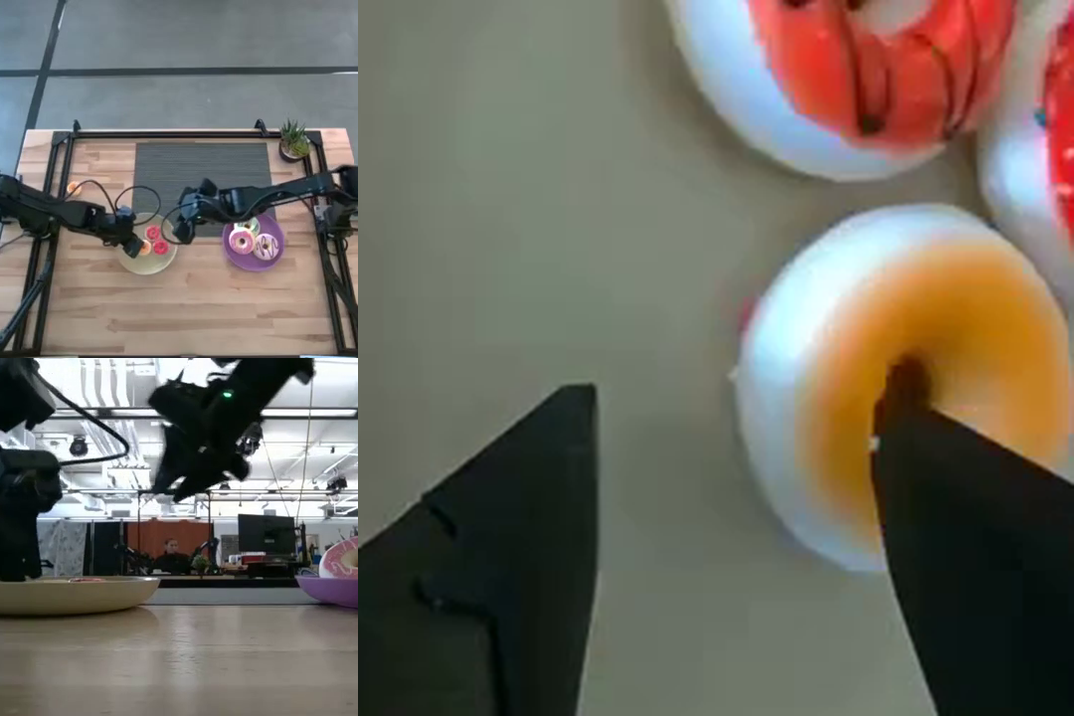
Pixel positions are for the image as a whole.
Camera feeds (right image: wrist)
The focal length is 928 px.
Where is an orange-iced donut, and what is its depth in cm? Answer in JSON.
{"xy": [998, 292], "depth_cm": 12.3}
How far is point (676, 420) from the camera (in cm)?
12.8
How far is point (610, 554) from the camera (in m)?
0.12
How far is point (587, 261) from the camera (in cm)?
12.0
